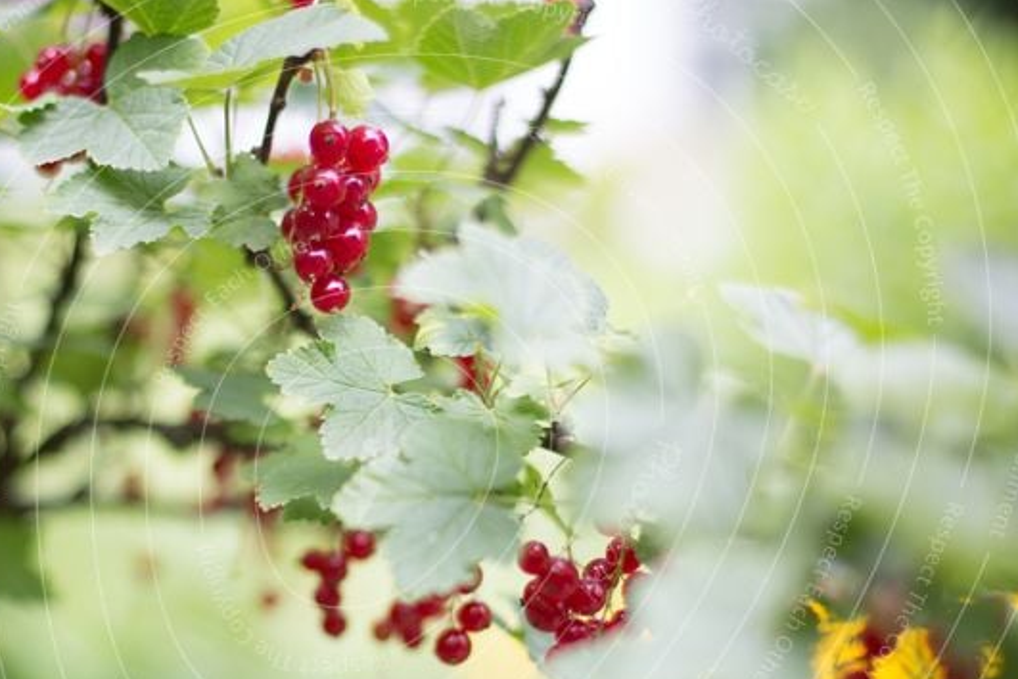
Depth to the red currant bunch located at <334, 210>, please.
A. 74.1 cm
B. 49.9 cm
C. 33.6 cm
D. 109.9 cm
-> B
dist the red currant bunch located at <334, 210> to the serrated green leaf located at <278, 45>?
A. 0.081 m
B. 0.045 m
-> B
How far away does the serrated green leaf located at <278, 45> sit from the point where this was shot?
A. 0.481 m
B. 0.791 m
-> A
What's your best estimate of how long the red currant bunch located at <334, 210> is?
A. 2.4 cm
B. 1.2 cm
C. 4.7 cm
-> C
